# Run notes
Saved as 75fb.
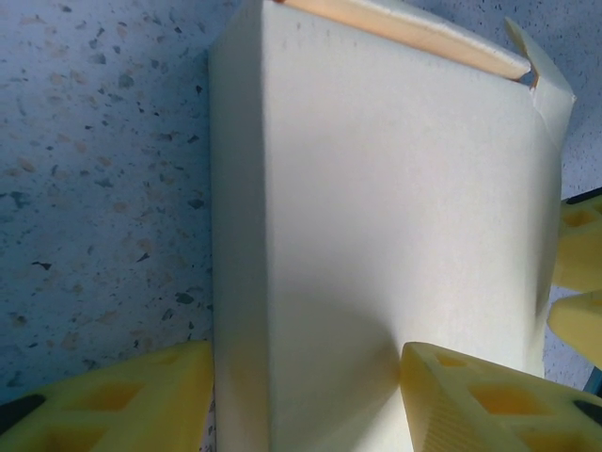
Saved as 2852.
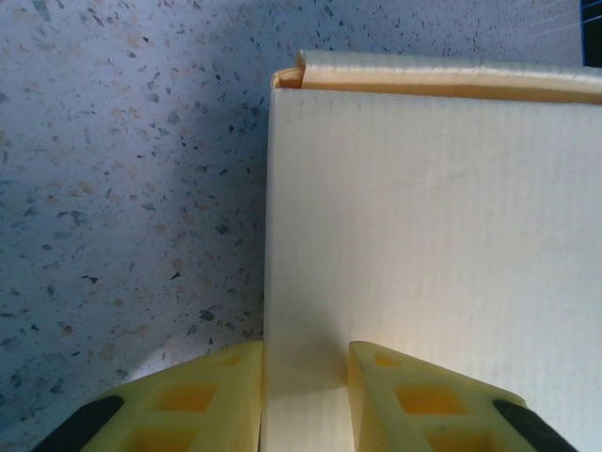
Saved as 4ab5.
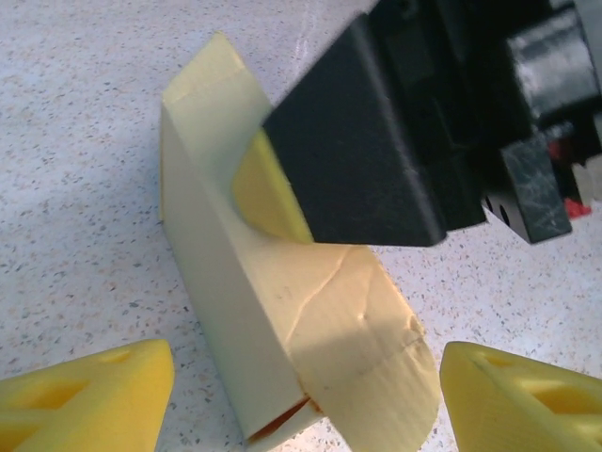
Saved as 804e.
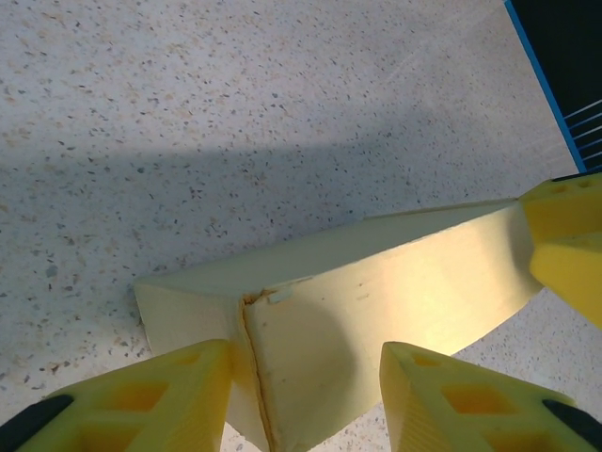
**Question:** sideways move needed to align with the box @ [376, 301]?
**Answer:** right by 2.1 centimeters

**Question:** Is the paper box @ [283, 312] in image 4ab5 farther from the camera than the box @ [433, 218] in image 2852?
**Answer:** yep

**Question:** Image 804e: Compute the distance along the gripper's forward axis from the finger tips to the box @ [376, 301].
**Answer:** approx. 1.8 centimeters

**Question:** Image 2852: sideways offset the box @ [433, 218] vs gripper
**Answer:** right by 3.3 centimeters

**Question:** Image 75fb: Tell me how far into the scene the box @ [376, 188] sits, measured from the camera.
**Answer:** approx. 8.5 centimeters

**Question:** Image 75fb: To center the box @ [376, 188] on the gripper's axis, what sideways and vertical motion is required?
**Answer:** right by 1.6 centimeters and up by 4.2 centimeters

